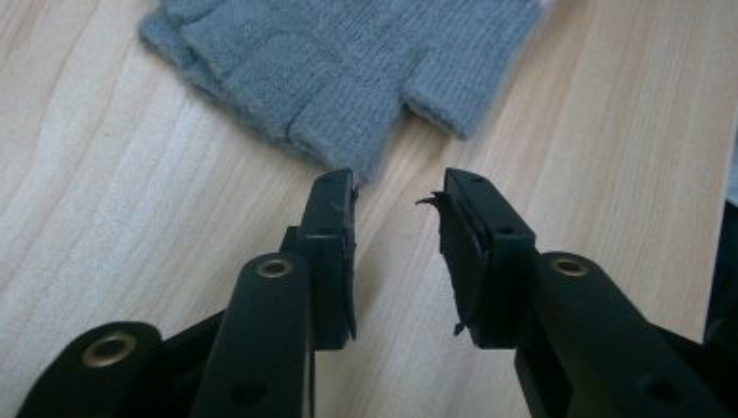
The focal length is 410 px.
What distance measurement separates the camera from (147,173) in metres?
0.129

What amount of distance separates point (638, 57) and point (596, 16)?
0.027 meters

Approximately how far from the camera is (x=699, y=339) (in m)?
0.154

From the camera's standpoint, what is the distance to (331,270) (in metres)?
0.079

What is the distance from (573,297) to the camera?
66 millimetres

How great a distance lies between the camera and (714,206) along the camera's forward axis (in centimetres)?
17.1

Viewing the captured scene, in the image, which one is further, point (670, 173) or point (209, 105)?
point (670, 173)

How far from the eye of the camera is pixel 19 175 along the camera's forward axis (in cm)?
12.2

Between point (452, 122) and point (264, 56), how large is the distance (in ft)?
0.220

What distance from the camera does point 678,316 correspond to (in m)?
0.154

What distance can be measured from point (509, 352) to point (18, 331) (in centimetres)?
14.6

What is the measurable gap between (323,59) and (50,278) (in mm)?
107

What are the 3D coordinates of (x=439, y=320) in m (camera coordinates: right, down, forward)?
(0.023, 0.037, 0.135)

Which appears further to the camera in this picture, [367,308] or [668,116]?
[668,116]

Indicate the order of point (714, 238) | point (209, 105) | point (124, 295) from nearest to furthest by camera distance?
point (124, 295)
point (209, 105)
point (714, 238)

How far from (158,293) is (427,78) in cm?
11.0

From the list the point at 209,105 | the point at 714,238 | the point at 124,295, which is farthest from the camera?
the point at 714,238

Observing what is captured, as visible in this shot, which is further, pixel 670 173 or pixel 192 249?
pixel 670 173

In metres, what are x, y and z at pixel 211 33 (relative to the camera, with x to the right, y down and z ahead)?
(-0.052, -0.058, 0.136)

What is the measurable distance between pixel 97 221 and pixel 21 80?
52mm

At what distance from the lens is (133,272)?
0.397ft

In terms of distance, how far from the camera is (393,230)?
0.460 feet

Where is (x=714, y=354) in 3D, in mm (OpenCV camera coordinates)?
(52, 22, 61)
